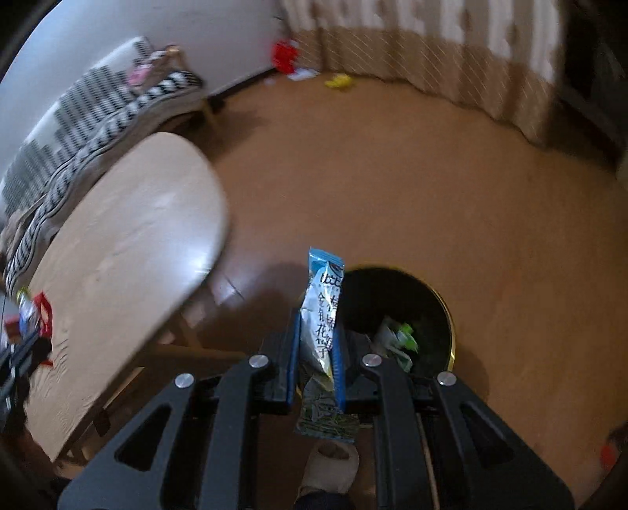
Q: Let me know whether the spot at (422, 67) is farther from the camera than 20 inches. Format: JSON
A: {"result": true}
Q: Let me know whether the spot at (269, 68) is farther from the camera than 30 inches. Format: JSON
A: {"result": true}
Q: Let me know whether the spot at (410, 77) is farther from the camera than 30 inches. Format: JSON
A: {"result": true}
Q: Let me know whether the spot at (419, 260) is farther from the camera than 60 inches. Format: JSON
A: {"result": false}
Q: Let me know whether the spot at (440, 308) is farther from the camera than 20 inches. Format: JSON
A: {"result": false}
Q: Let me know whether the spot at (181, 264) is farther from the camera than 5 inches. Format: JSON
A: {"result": true}
